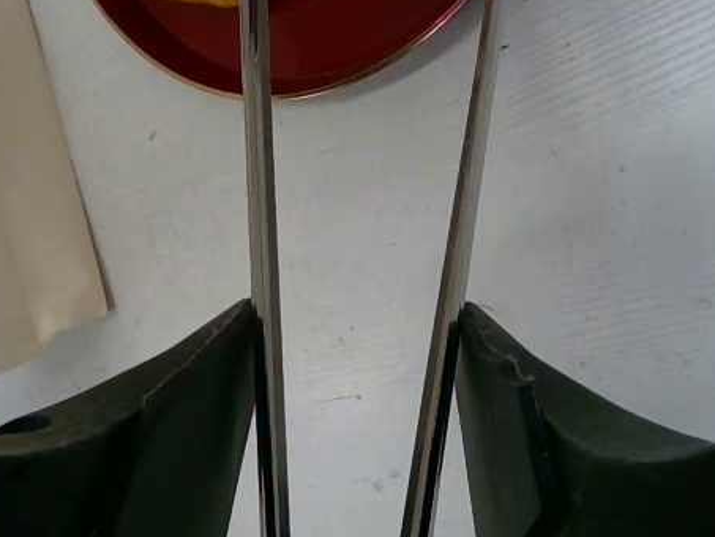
Query: How far is the spot at pixel (95, 67) located from the spot at pixel (682, 133)?
a. 23 centimeters
b. 15 centimeters
c. 34 centimeters
d. 51 centimeters
Result: c.
Query: I'd like the distance from the camera to the spot at pixel (95, 67).
a. 16 centimeters
b. 39 centimeters
c. 25 centimeters
d. 62 centimeters
Result: b.
Query: What distance separates the spot at pixel (209, 390) from the camera?
a. 29 centimeters
b. 15 centimeters
c. 21 centimeters
d. 11 centimeters
Result: d.
Query: What's the distance to the spot at pixel (409, 422) from the camera position?
a. 34 centimeters
b. 52 centimeters
c. 121 centimeters
d. 79 centimeters
Result: a.
Query: Compare the depth of the spot at pixel (610, 56) and the spot at pixel (512, 491); which is closer to the camera?
a. the spot at pixel (610, 56)
b. the spot at pixel (512, 491)
Result: b.
Query: How far is the spot at pixel (130, 185) from me, looking through this camera?
a. 180 centimeters
b. 85 centimeters
c. 379 centimeters
d. 40 centimeters
Result: d.
Query: Checking: how far is the spot at pixel (682, 133) from my camera right now?
a. 41 centimeters
b. 24 centimeters
c. 14 centimeters
Result: b.
